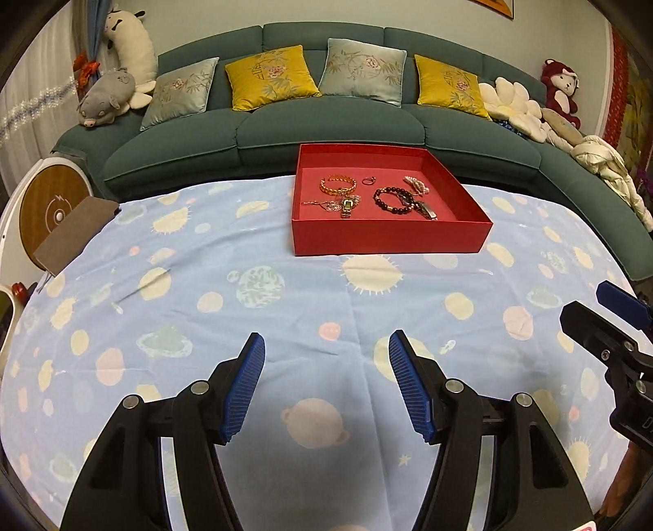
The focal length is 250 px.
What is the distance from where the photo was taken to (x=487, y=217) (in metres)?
0.261

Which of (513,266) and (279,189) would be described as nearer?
(513,266)

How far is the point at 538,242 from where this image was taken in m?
0.313

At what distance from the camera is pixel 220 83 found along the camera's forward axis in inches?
37.43

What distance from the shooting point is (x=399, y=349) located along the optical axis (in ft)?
0.336

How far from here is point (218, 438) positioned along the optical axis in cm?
5.8

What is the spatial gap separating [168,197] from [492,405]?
0.498 metres

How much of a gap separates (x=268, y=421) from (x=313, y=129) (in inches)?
33.97

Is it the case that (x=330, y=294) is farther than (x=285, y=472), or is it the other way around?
(x=330, y=294)

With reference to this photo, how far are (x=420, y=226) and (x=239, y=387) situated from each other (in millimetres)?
236

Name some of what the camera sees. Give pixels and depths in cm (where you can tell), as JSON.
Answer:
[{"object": "brown card", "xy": [75, 228]}, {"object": "gold chain bracelet", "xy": [338, 185]}, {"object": "red tray", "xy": [391, 237], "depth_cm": 26.5}, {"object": "green sofa", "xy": [326, 122], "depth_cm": 77.9}, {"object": "dark bead bracelet", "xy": [392, 199]}, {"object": "silver watch", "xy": [427, 209], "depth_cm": 32.9}]

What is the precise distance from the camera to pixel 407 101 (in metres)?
1.035

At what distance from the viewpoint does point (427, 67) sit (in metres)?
0.934

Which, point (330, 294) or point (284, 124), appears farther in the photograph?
point (284, 124)

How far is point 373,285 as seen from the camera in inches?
9.84

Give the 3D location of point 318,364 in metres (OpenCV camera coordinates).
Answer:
(-0.008, 0.073, 0.197)

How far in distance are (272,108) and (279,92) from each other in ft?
0.538

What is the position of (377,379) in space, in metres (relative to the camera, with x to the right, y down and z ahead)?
(0.039, 0.084, 0.187)
